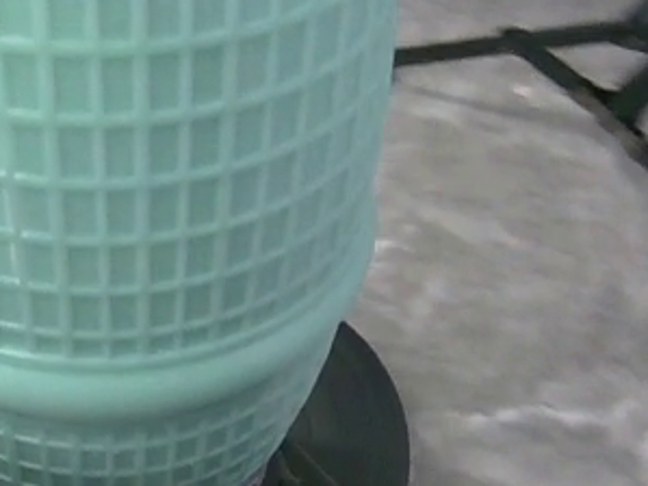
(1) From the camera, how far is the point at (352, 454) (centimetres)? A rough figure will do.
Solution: 32
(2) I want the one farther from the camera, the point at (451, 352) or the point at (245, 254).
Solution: point at (451, 352)
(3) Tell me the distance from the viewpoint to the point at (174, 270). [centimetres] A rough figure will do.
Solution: 7
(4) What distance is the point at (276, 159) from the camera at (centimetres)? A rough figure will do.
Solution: 7
